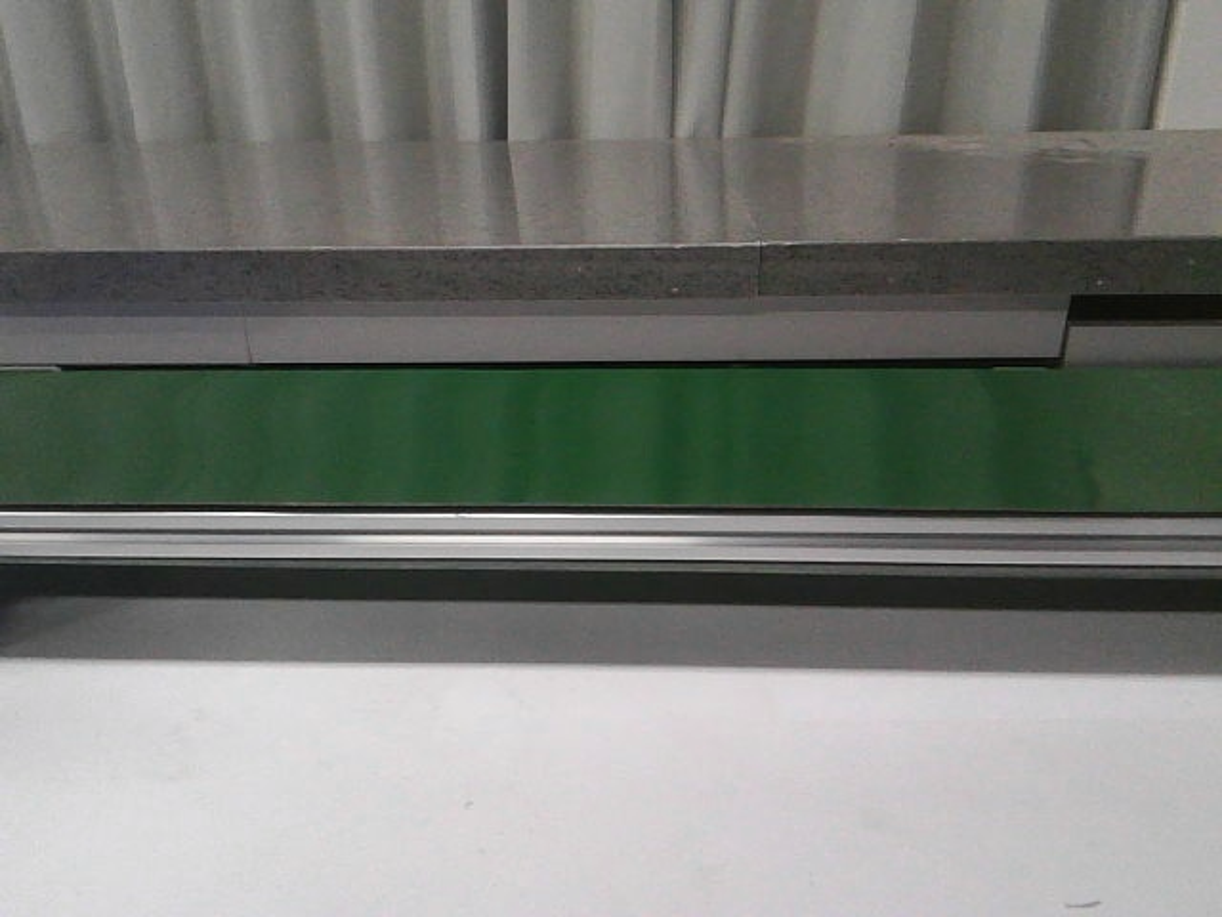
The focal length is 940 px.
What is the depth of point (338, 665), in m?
0.38
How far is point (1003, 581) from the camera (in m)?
0.42
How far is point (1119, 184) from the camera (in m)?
1.23
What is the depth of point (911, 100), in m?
1.23
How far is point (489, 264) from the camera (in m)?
0.65
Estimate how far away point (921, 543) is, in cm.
35.8
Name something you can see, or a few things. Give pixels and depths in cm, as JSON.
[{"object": "aluminium conveyor frame rail", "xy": [27, 537], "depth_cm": 37.6}, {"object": "grey cabinet front panel", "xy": [1087, 331], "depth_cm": 67.1}, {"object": "grey stone countertop slab", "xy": [1137, 213], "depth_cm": 120.7}, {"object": "white pleated curtain", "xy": [75, 73], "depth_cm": 127.1}, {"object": "green conveyor belt", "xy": [846, 440], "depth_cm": 40.5}]
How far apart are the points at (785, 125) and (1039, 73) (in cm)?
32.4
